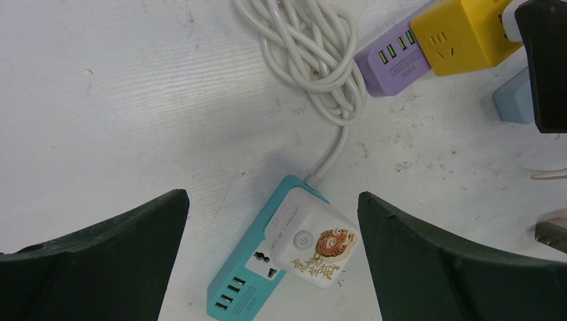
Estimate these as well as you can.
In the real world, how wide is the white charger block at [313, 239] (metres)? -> About 0.071 metres.
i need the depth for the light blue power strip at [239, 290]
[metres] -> About 0.282 metres.
